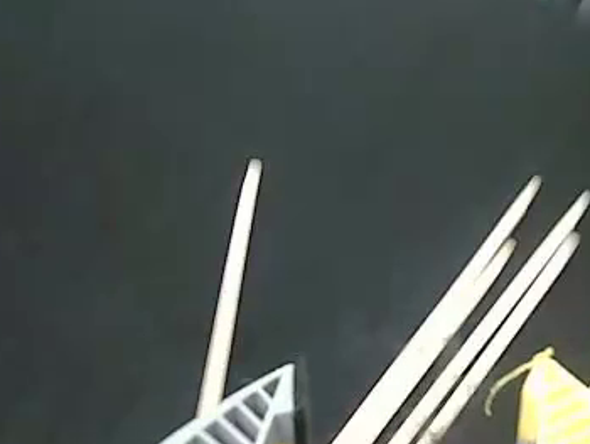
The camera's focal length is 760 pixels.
Can you tell if the surface at x=324, y=146 is more than 20 centimetres away from the camera? Return a boolean. Answer: True
Estimate the distance between the camera and the surface at x=445, y=399. Answer: 27.3 centimetres.
Give me the range from the camera to the surface at x=64, y=98. Answer: 33.4 centimetres.
In terms of depth, which comes first from the camera: the surface at x=56, y=360 or the surface at x=44, y=54? Answer: The surface at x=56, y=360.
